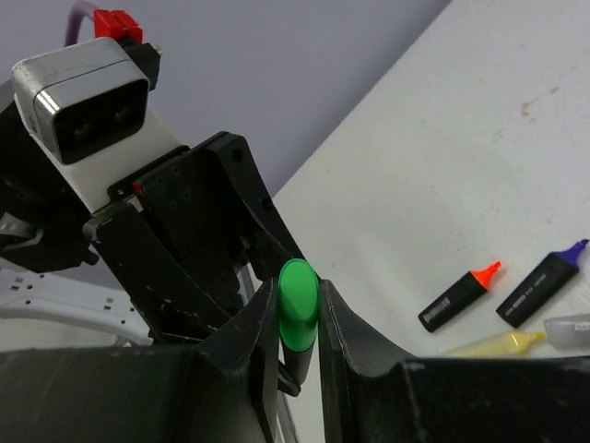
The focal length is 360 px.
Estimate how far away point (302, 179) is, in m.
0.695
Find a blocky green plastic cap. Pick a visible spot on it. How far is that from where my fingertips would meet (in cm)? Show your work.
Where the fingertips would meet: at (298, 271), depth ~ 14.9 cm
Blocky green plastic cap: at (298, 279), depth ~ 13.4 cm
Ahead = object depth - fingertip depth = 13.4 - 14.9 = -1.5 cm
Right of the fingertips ~ 0.0 cm
Down from the fingertips ~ 0.1 cm
Straight-line distance = sqrt(ahead**2 + right**2 + down**2) = sqrt((-1.5)**2 + 0.0**2 + 0.1**2) = 1.5 cm
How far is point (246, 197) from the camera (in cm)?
19.3
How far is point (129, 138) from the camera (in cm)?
17.4
